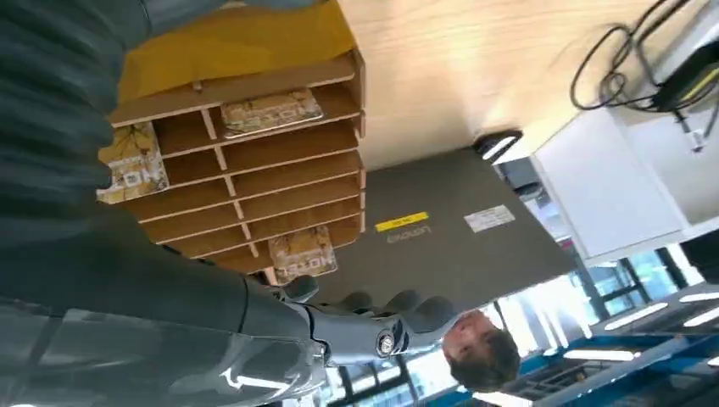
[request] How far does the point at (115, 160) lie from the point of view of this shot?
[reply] 22.6 cm, roughly.
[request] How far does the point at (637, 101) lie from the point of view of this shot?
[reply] 63.6 cm, roughly.
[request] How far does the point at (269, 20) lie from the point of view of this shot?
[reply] 22.6 cm, roughly.
